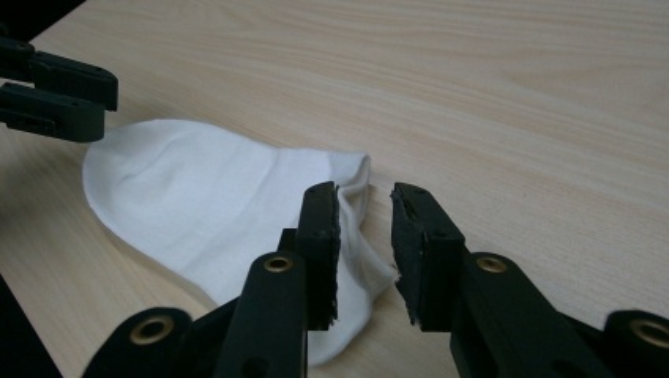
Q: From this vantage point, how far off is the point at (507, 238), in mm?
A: Somewhere near 138 millimeters.
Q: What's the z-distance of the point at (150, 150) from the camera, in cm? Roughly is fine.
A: About 20 centimeters from the camera.
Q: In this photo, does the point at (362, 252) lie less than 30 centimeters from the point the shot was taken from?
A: Yes
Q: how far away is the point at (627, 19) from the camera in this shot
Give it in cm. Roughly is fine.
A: It's roughly 18 centimeters from the lens.
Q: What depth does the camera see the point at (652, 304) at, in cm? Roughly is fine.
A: Around 11 centimeters.
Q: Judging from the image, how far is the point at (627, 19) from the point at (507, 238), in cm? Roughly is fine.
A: 15 centimeters
